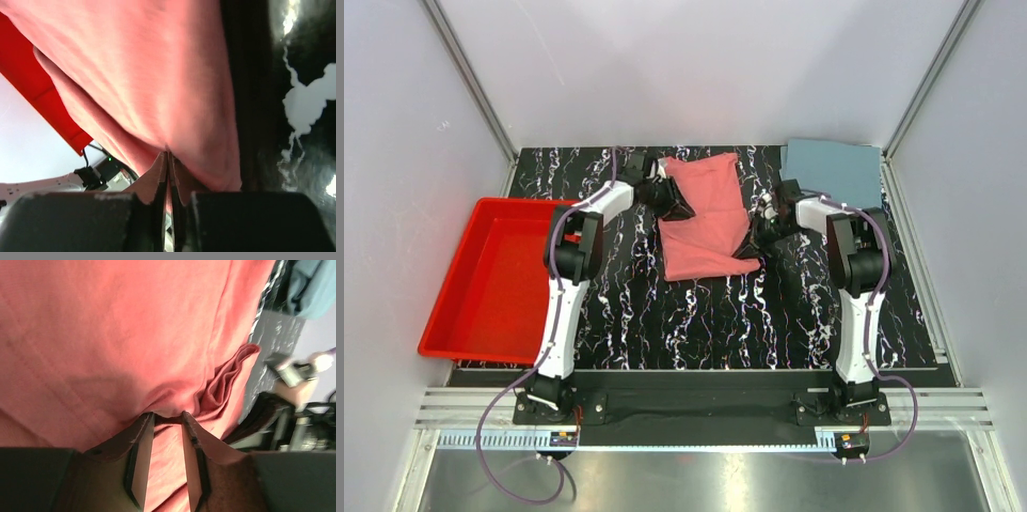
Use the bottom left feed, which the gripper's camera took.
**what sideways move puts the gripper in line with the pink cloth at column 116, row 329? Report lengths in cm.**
Maybe 2.6 cm to the left.

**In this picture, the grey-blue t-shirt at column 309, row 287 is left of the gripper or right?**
Looks like right.

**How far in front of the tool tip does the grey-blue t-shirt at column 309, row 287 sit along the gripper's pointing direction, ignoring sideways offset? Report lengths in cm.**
19.9 cm from the fingertips.

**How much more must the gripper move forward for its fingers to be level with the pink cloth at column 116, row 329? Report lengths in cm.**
The pink cloth at column 116, row 329 is 1.1 cm ahead.

